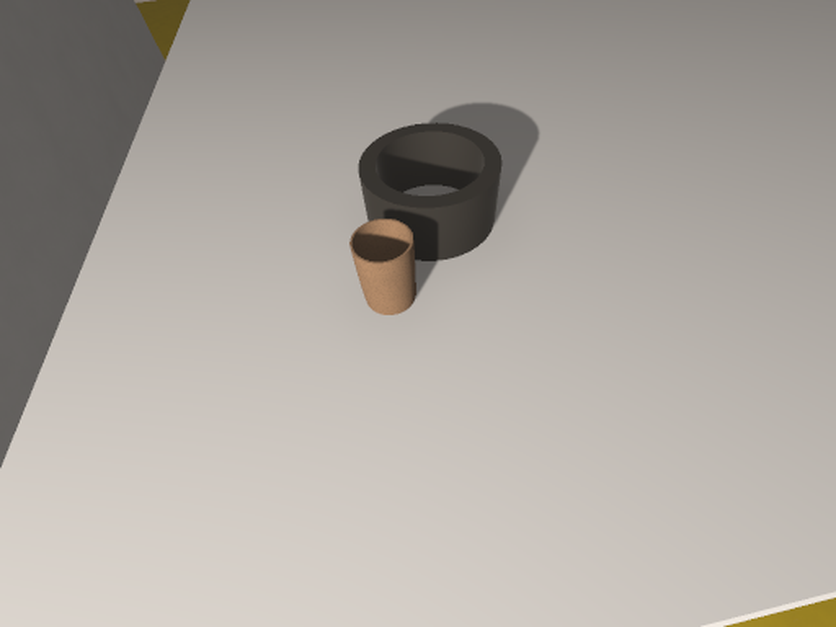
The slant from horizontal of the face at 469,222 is 90 degrees.
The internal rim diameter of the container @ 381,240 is 3.4 cm.
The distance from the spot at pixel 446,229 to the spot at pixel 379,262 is 6.6 cm.
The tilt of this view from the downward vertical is 36 degrees.
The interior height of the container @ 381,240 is 4.9 cm.
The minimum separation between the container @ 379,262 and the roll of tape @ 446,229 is 1.6 cm.
